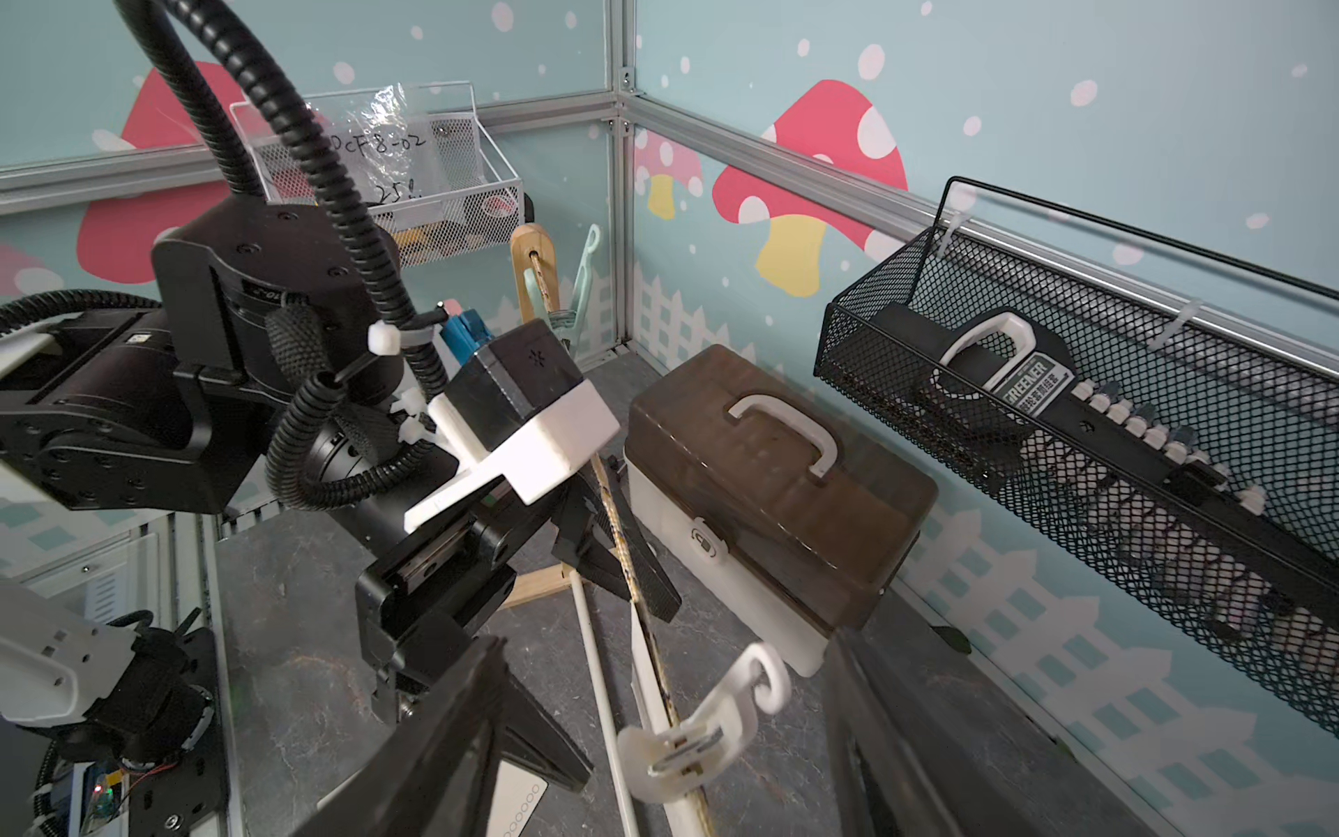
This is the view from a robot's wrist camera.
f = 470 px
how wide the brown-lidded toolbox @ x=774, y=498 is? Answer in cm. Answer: ~30.9 cm
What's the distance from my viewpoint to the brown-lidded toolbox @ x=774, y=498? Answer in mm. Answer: ~467 mm
